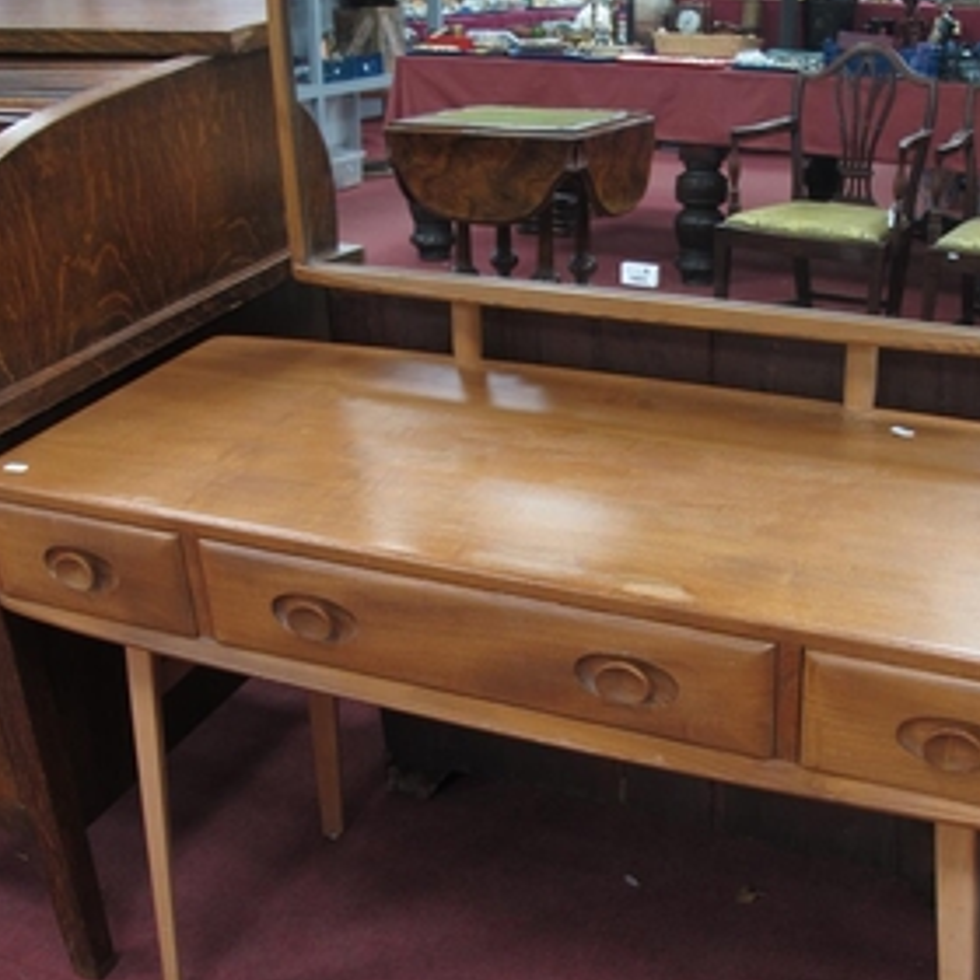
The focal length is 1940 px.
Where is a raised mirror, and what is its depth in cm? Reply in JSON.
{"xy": [684, 78], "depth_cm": 192.2}
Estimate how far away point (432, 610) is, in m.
1.695
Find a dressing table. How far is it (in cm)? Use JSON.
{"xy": [631, 561], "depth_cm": 165.0}
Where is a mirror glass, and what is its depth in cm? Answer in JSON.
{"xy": [719, 61], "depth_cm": 198.7}
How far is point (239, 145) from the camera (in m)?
2.149
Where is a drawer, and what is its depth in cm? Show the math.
Location: (495, 649)
Opposite edges: (208, 586), (768, 705)
Apparent span = sqrt((768 - 208)^2 + (705 - 586)^2) = 573 px
Real span ≈ 49.7 cm
Distance = focal length * real span / apparent span = 1940 * 49.7 / 573 = 168.3 cm
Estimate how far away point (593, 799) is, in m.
2.458
